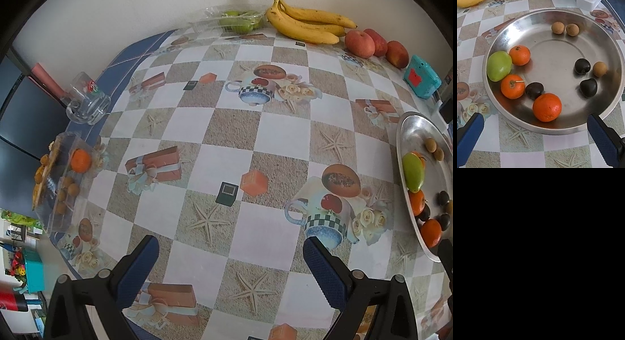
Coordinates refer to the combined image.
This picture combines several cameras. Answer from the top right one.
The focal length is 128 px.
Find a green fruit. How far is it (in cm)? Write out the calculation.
Position in the image: (499, 66)
Endpoints: (486, 66), (512, 66)
Size in the image = 512 − 486 = 26 px
Actual size ≈ 3.9 cm
Distance from the camera = focal length × actual size / size in the image = 128 × 3.9 / 26 = 19.2 cm
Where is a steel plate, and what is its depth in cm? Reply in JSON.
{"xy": [608, 43], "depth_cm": 19.8}
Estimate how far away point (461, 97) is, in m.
0.212
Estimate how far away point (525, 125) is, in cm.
15.0
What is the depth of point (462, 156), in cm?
6.3
